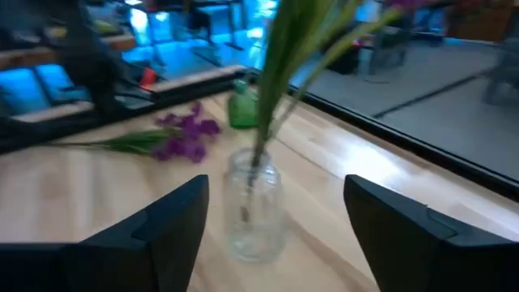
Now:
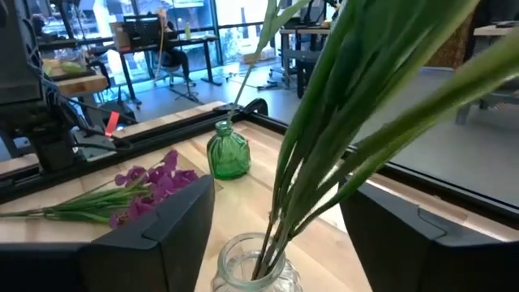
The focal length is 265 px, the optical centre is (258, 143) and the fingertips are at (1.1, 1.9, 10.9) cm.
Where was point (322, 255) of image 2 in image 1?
[310, 187]
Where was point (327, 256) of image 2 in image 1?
[313, 187]
